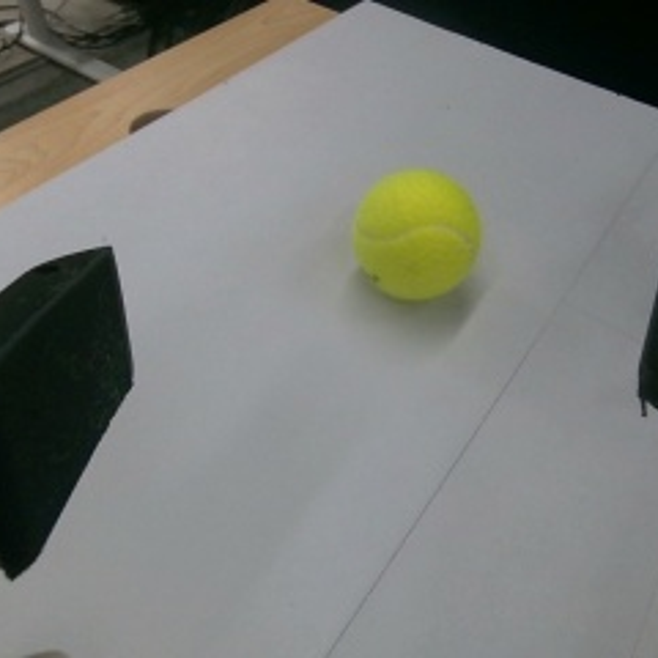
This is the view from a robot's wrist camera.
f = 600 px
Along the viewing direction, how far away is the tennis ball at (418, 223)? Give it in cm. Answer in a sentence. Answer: The z-distance from the camera to the tennis ball at (418, 223) is 28.2 cm.
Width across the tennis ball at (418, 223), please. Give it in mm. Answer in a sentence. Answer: From the image, the width of the tennis ball at (418, 223) is estimated at 62 mm.
